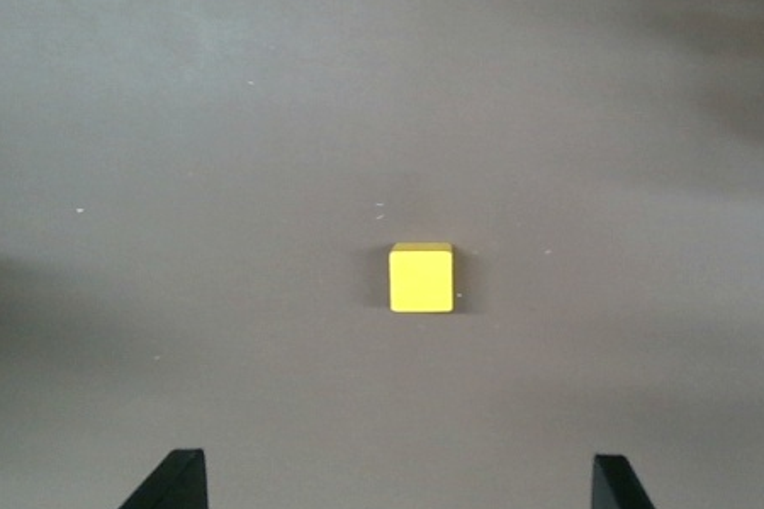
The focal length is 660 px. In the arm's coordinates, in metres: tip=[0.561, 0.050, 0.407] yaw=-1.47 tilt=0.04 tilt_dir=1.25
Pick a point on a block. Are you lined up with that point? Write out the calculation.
Block: at (423, 279)
Going straight down, the gripper lands at: (447, 260)
Gap right in the image ≈ -0.020 m
Gap up in the image ≈ -0.014 m
Image right, in the arm's axes = (cos(yaw), sin(yaw)) = (cos(-1.47), sin(-1.47)) = (0.101, -0.995)
Image up, in the arm's axes = (-sin(yaw), cos(yaw)) = (0.995, 0.101)
Move = gap right × image right + gap up × image up = -0.020 × (0.101, -0.995) + (-0.014) × (0.995, 0.101) = (-0.016, 0.018) m
New position = tip + move = (0.561, 0.050) + (-0.016, 0.018) = (0.545, 0.068) m
Length of the move = √((-0.016)² + 0.018²) = 0.024 m
Lined up (within 0.02 m)? 0.024 ≥ 0.02, so no
